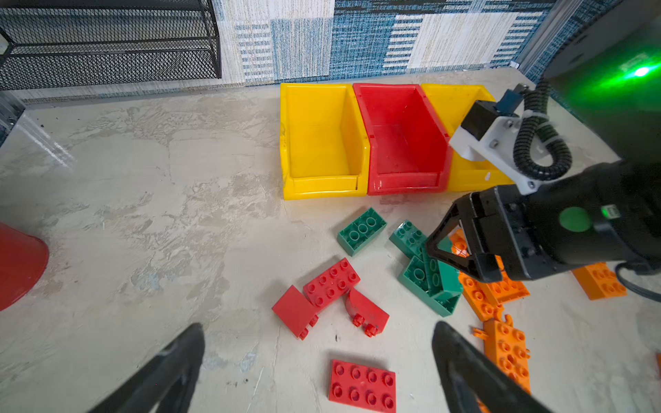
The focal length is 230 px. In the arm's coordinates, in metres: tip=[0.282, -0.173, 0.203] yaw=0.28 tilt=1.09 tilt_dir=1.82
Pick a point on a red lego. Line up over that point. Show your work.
Red lego: pixel (361, 386)
Where the gripper would land: (301, 360)
Offset right in the image ≈ 0.058 m
Offset up in the image ≈ -0.021 m
Image right, in the arm's axes = (cos(yaw), sin(yaw)) = (cos(0.28), sin(0.28)) = (0.961, 0.276)
Image up, in the arm's axes = (-sin(yaw), cos(yaw)) = (-0.276, 0.961)
Move = offset right × image right + offset up × image up = 0.058 × (0.961, 0.276) + (-0.021) × (-0.276, 0.961) = (0.062, -0.004) m
New position = tip + move = (0.282, -0.173) + (0.062, -0.004) = (0.344, -0.177) m
Distance to move = √(0.062² + (-0.004)²) = 0.062 m
Already lined up (within 0.02 m)? 0.062 ≥ 0.02, so no
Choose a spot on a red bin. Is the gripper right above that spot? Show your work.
Red bin: pixel (411, 154)
Where the gripper would land: (301, 360)
Offset right in the image ≈ 0.187 m
Offset up in the image ≈ 0.290 m
Image right, in the arm's axes = (cos(yaw), sin(yaw)) = (cos(0.28), sin(0.28)) = (0.961, 0.276)
Image up, in the arm's axes = (-sin(yaw), cos(yaw)) = (-0.276, 0.961)
Move = offset right × image right + offset up × image up = 0.187 × (0.961, 0.276) + 0.290 × (-0.276, 0.961) = (0.100, 0.330) m
New position = tip + move = (0.282, -0.173) + (0.100, 0.330) = (0.382, 0.157) m
Distance to move = √(0.100² + 0.330²) = 0.345 m
Lined up (within 0.02 m)? 0.345 ≥ 0.02, so no
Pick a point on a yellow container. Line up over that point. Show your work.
Yellow container: pixel (324, 142)
Where the gripper would land: (301, 360)
Offset right in the image ≈ 0.030 m
Offset up in the image ≈ 0.308 m
Image right, in the arm's axes = (cos(yaw), sin(yaw)) = (cos(0.28), sin(0.28)) = (0.961, 0.276)
Image up, in the arm's axes = (-sin(yaw), cos(yaw)) = (-0.276, 0.961)
Move = offset right × image right + offset up × image up = 0.030 × (0.961, 0.276) + 0.308 × (-0.276, 0.961) = (-0.056, 0.304) m
New position = tip + move = (0.282, -0.173) + (-0.056, 0.304) = (0.226, 0.131) m
Distance to move = √((-0.056)² + 0.304²) = 0.309 m
Already lined up (within 0.02 m)? 0.309 ≥ 0.02, so no
